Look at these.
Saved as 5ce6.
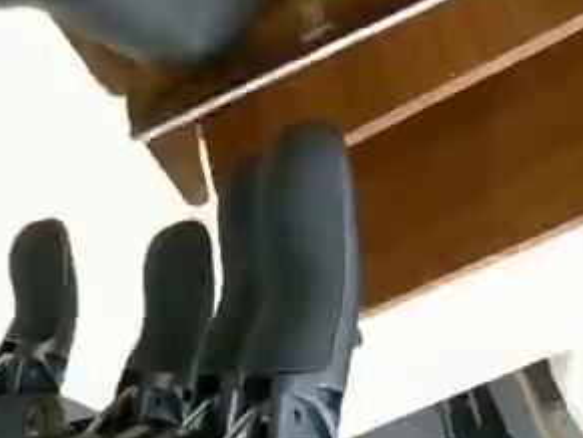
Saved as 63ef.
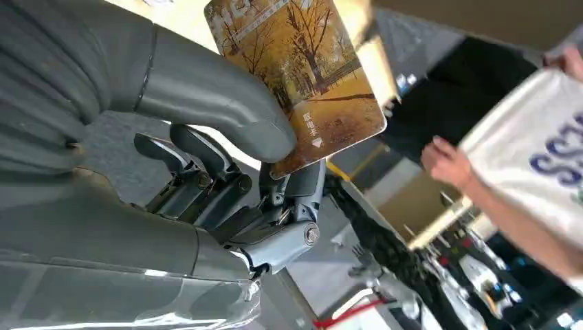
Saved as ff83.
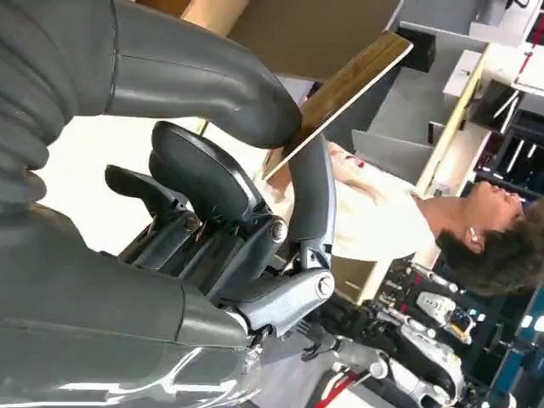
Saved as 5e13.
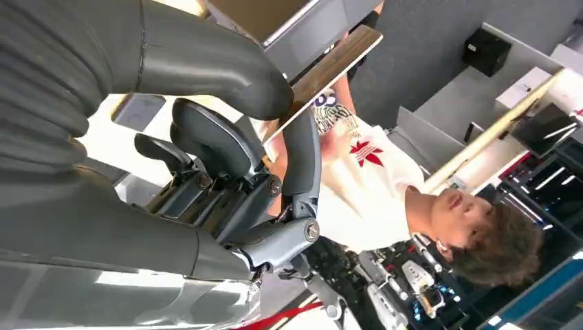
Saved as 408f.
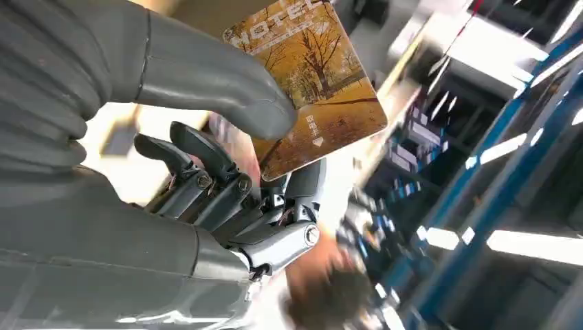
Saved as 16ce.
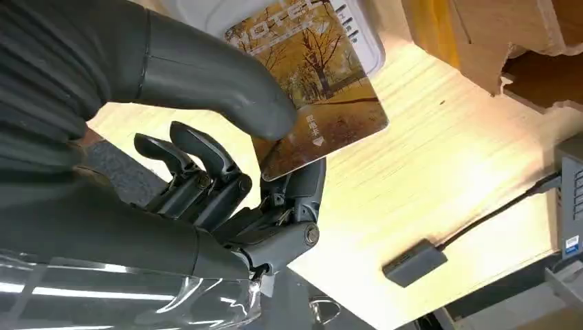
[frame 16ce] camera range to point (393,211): 308 mm
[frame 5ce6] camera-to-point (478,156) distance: 169 mm
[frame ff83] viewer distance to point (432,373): 1675 mm
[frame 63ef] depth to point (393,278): 1736 mm
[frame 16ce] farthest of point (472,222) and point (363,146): point (472,222)
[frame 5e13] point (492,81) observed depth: 2733 mm
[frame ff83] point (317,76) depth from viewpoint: 373 mm
